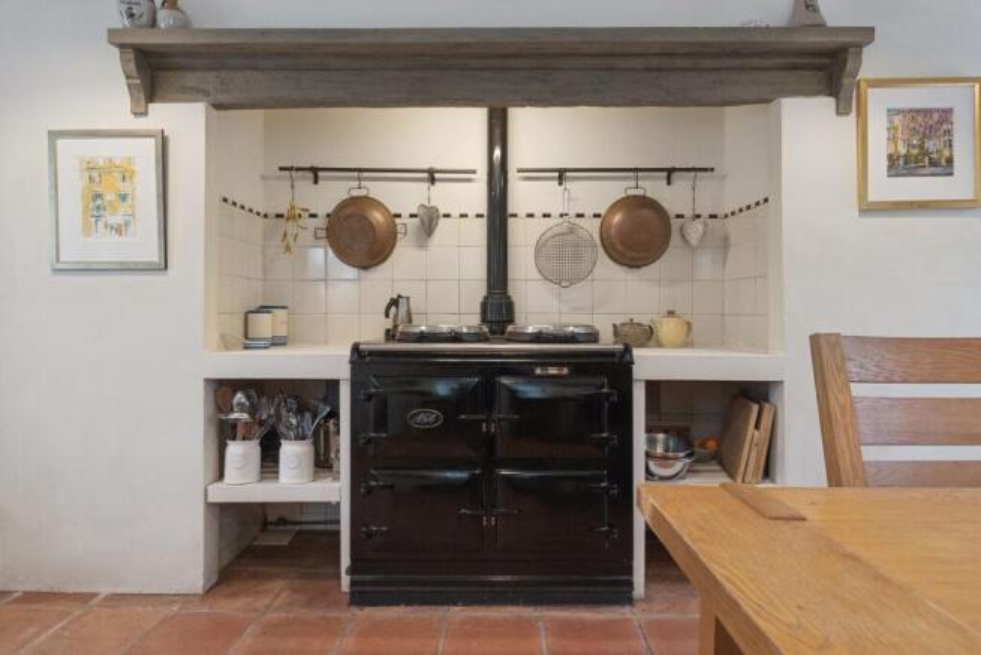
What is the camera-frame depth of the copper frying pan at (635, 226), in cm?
261.5
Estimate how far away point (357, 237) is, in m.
2.493
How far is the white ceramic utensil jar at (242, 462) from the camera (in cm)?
219.0
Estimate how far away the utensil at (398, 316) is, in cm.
243.0
